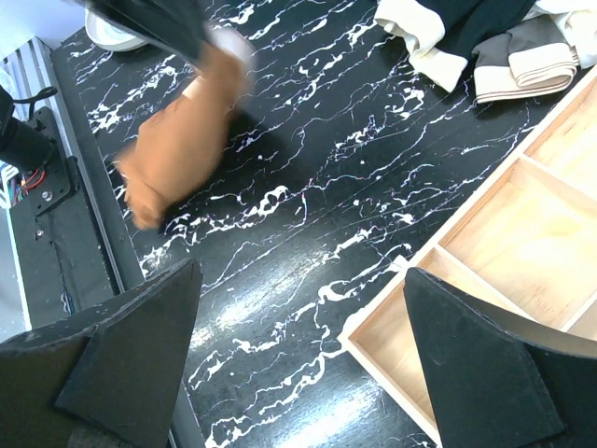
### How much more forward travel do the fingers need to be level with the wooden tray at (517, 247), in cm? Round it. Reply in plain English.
In the gripper's forward direction, the gap from the tips to the wooden tray at (517, 247) measures 12 centimeters.

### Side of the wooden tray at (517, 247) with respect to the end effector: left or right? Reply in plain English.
From the hand's current position, the wooden tray at (517, 247) is to the right.

